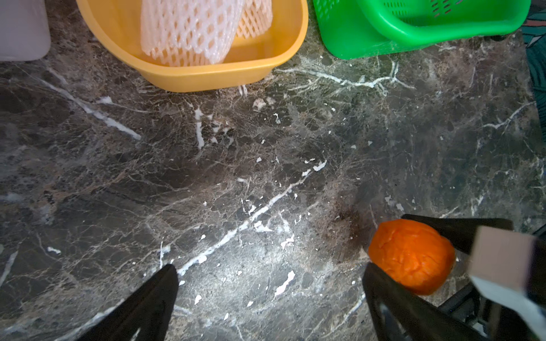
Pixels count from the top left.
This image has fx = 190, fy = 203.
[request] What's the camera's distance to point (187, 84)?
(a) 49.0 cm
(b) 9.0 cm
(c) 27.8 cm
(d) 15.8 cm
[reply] (d) 15.8 cm
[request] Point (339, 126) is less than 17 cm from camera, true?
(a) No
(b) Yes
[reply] (a) No
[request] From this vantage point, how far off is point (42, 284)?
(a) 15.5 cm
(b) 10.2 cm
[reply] (a) 15.5 cm
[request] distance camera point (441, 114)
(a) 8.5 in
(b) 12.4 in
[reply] (b) 12.4 in
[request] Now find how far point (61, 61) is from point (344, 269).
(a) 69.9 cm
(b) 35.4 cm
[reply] (b) 35.4 cm
